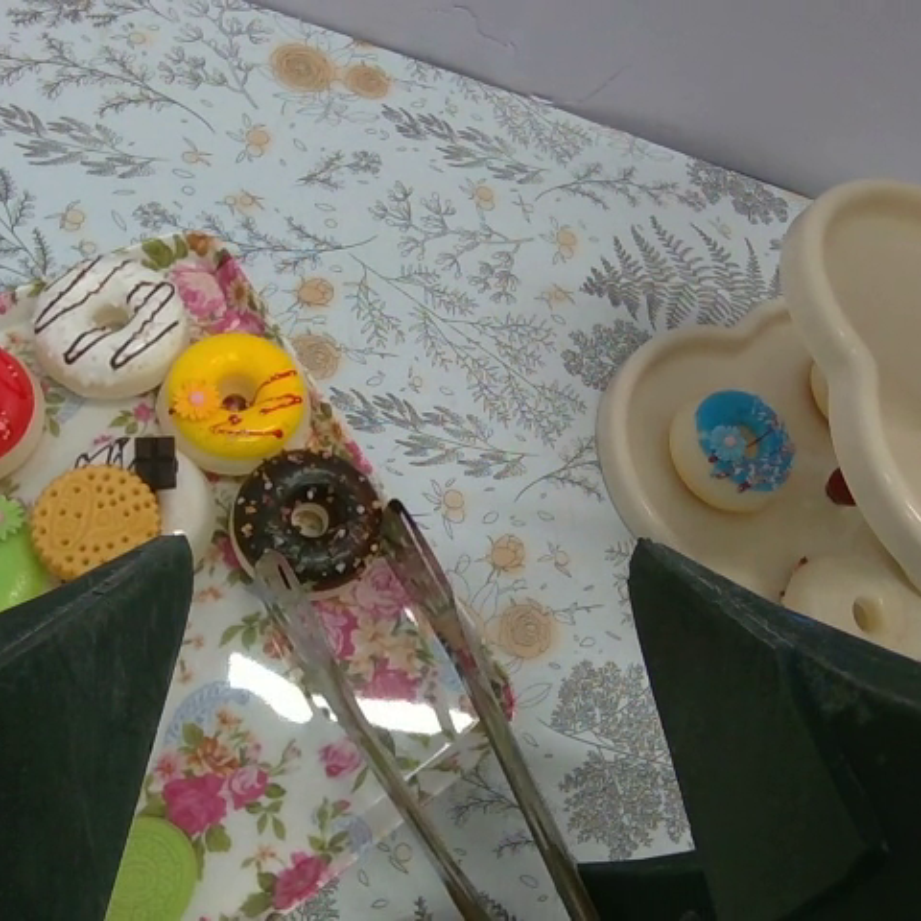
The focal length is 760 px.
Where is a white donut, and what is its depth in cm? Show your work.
Pixel: (112, 317)
Edges: (33, 328), (187, 328)
Size in pixels = 187 - 33 = 154 px
Actual size ≈ 6.5 cm
Depth = focal length × actual size / size in pixels = 760 × 6.5 / 154 = 32.1 cm
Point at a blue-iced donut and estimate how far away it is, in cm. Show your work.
Pixel: (730, 442)
Edges: (706, 400), (760, 507)
Size in pixels = √((760 - 706)² + (507 - 400)²) = 120 px
Actual size ≈ 6.4 cm
Depth = focal length × actual size / size in pixels = 760 × 6.4 / 120 = 40.5 cm
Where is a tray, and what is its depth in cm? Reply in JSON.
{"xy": [277, 804], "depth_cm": 31.2}
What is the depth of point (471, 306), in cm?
43.1
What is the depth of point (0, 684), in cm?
8.2
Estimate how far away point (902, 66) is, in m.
0.45
